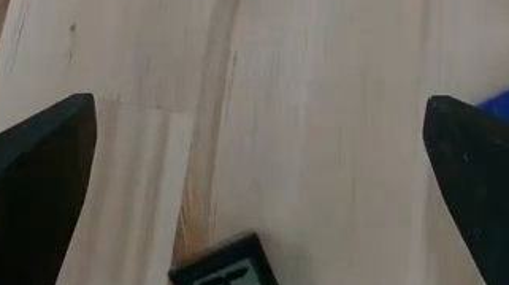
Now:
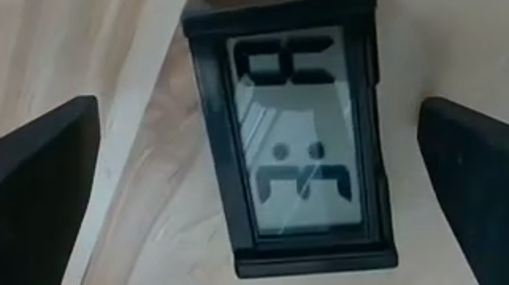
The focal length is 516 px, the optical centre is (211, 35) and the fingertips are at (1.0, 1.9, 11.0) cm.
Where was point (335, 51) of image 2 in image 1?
[250, 273]
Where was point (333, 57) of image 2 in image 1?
[251, 277]
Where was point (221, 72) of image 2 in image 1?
out of view
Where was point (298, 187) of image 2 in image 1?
out of view
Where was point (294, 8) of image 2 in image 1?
[223, 252]
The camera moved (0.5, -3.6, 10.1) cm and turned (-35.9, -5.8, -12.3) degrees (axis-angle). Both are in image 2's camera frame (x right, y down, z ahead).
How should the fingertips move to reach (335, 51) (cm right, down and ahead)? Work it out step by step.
Match in image 1: (250, 273)
Lens distortion: small
Corrected for the turn = (250, 273) rotated by (35.9, 5.8, 12.3) degrees = (285, -56)
Shift in y = -56 - 51 = -107 px
Pixels from centre = -56 - 35 = -91 px
Depth = (focal length * move down - pixels from centre * move ahead) / shift = (516 * (-3.6) - (-91) * 10.1) / (-107) = (-1857.6 - (-919.1)) / (-107) = -938.5 / (-107) = 8.8 cm
Right of the camera = (x - centre x) * depth / focal length = (335 - 211) * 8.8 / 516 = 2.1 cm
Down from the camera = (y - centre y) * depth / focal length = (51 - 35) * 8.8 / 516 = 0.3 cm
Offset = (right, down, depth) - fingertips = (2.1, 0.3, 8.8) - (1.0, 1.9, 11.0) = (1.1, -1.6, -2.2) cm
Between the fingers? no
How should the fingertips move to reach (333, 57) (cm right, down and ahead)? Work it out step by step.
Match in image 1: (251, 277)
Lens distortion: small
Corrected for the turn = (251, 277) rotated by (35.9, 5.8, 12.3) degrees = (285, -52)
Shift in y = -52 - 57 = -109 px
Pixels from centre = -52 - 35 = -87 px
Depth = (focal length * move down - pixels from centre * move ahead) / shift = (516 * (-3.6) - (-87) * 10.1) / (-109) = (-1857.6 - (-878.7)) / (-109) = -978.9 / (-109) = 9.0 cm
Right of the camera = (x - centre x) * depth / focal length = (333 - 211) * 9.0 / 516 = 2.1 cm
Down from the camera = (y - centre y) * depth / focal length = (57 - 35) * 9.0 / 516 = 0.4 cm
Offset = (right, down, depth) - fingertips = (2.1, 0.4, 9.0) - (1.0, 1.9, 11.0) = (1.1, -1.5, -2.0) cm
Between the fingers? no
